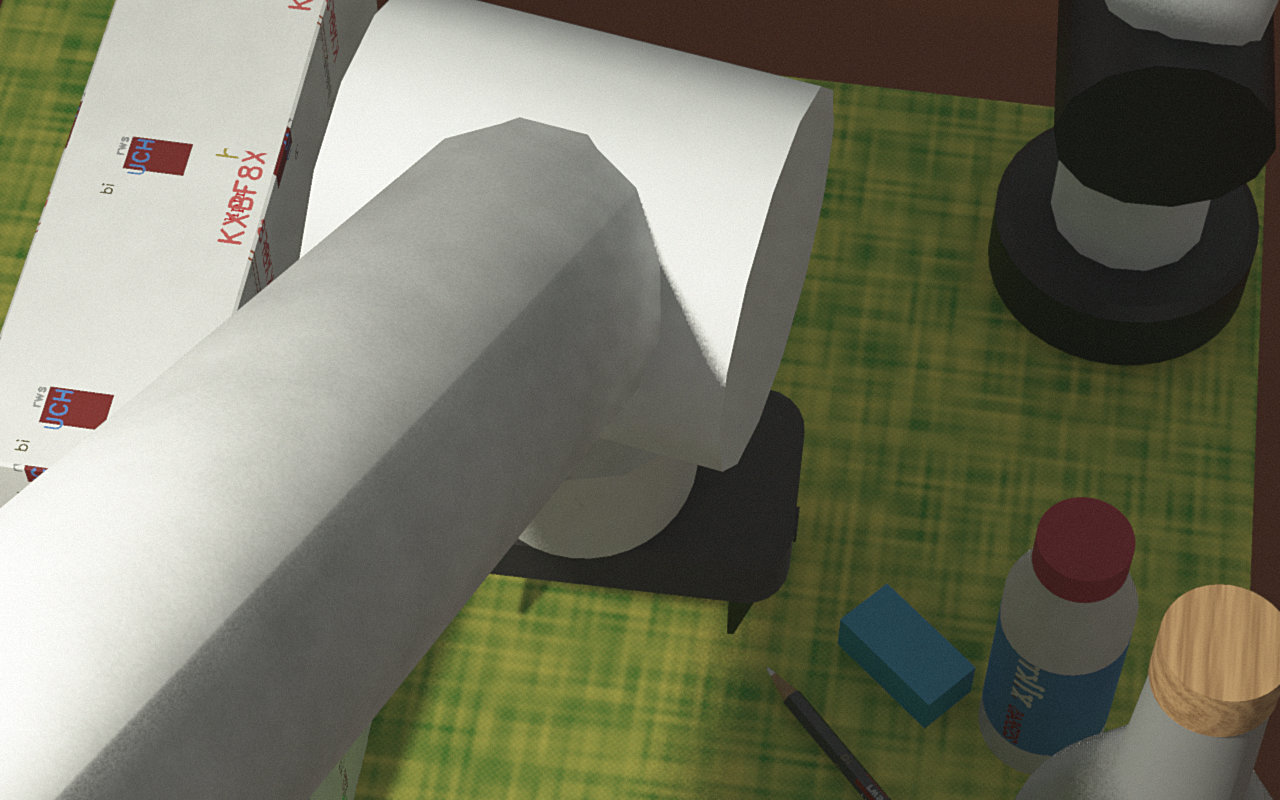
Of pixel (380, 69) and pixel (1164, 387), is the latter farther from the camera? yes
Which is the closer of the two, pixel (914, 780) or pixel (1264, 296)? pixel (914, 780)
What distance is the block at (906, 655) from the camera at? approx. 97.3 cm
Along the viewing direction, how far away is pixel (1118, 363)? approx. 105.4 cm
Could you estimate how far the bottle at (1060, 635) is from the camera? approx. 89.5 cm
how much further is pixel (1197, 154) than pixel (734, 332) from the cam approx. 34.9 cm
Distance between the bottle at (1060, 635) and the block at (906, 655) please approx. 8.9 cm
